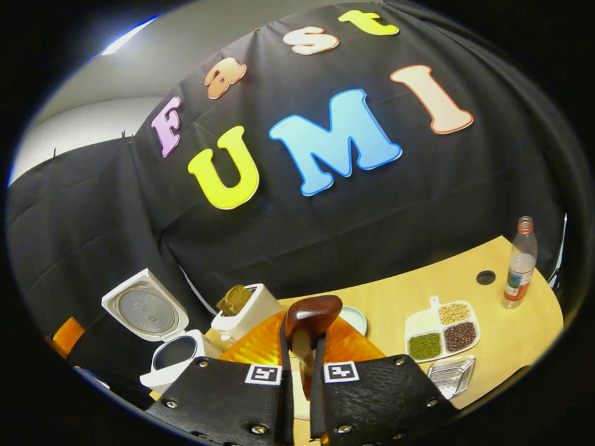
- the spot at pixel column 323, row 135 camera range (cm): 56.0
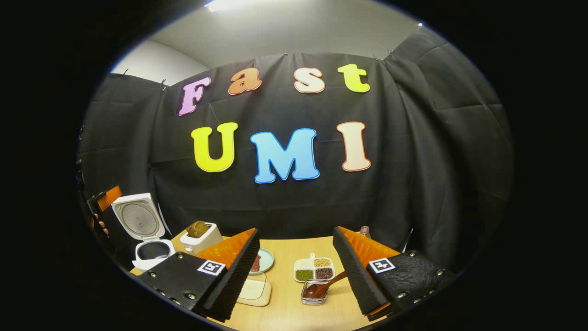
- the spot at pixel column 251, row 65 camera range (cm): 74.2
